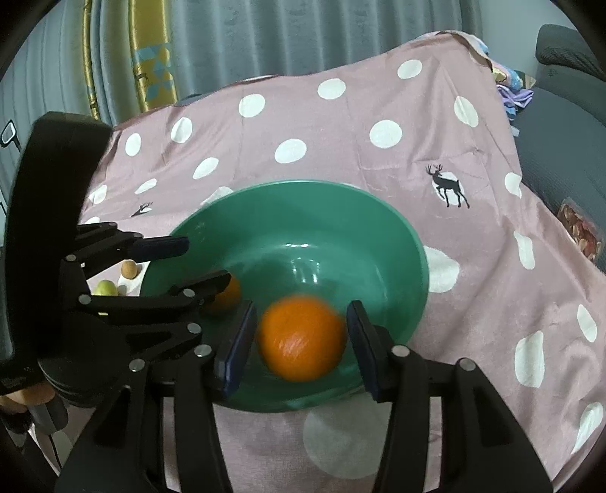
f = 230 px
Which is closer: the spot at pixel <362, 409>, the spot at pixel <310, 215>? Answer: Looks like the spot at pixel <362, 409>.
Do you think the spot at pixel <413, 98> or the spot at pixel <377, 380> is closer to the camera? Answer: Closer: the spot at pixel <377, 380>
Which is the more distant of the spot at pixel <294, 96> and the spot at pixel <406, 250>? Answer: The spot at pixel <294, 96>, I'd say.
